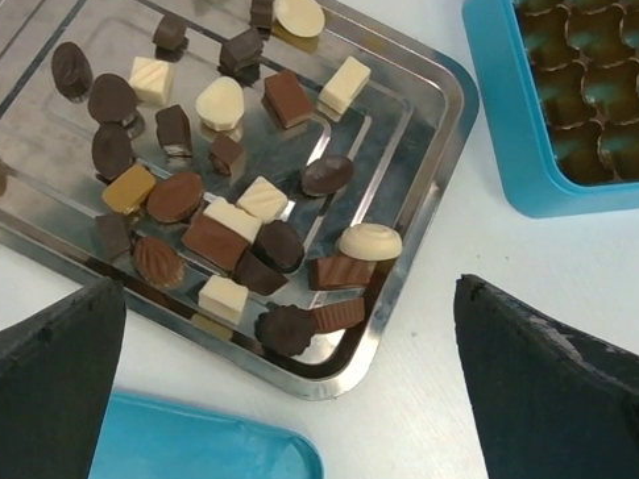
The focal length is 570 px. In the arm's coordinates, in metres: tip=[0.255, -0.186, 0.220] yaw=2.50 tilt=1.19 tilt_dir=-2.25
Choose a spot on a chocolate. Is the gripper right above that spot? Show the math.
Chocolate: at (326, 175)
Going straight down, the gripper lands at: (259, 350)
Error right in the picture ≈ 0.041 m
Error up in the picture ≈ 0.108 m
Picture right, in the arm's axes = (cos(yaw), sin(yaw)) = (cos(2.50), sin(2.50)) = (-0.801, 0.598)
Picture up, in the arm's axes = (-sin(yaw), cos(yaw)) = (-0.598, -0.801)
Move = error right * picture right + error up * picture up = 0.041 * (-0.801, 0.598) + 0.108 * (-0.598, -0.801) = (-0.097, -0.062) m
Goal = tip + move = (0.255, -0.186) + (-0.097, -0.062) = (0.158, -0.248) m
Distance to move = sqrt((-0.097)^2 + (-0.062)^2) = 0.115 m
Lined up (within 0.02 m)? 0.115 >= 0.02, so no
